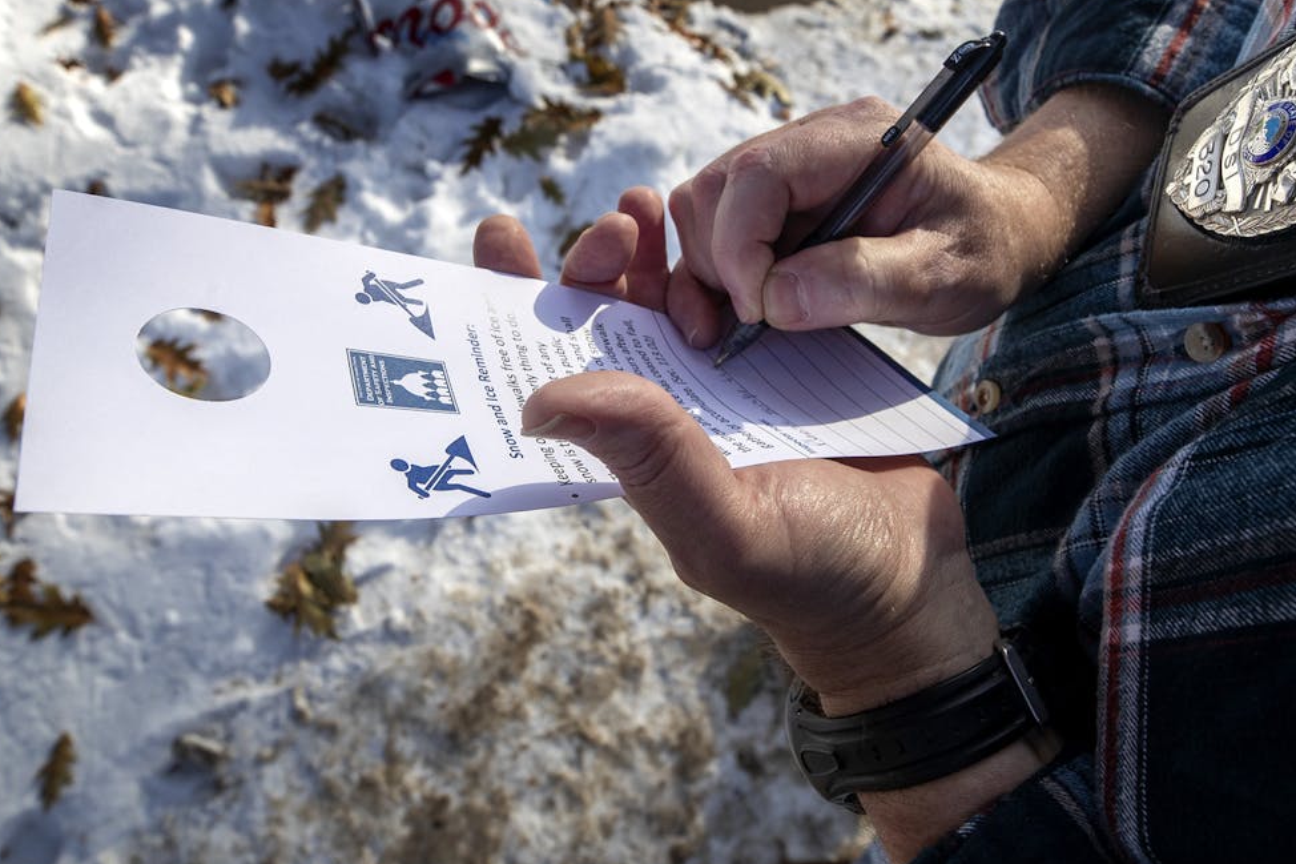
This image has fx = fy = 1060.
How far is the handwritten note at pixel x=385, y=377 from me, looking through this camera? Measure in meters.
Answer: About 0.263 m.
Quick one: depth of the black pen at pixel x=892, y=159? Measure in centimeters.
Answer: About 29.7 cm.
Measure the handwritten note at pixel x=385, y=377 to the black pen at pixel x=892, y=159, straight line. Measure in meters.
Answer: About 0.149 m.
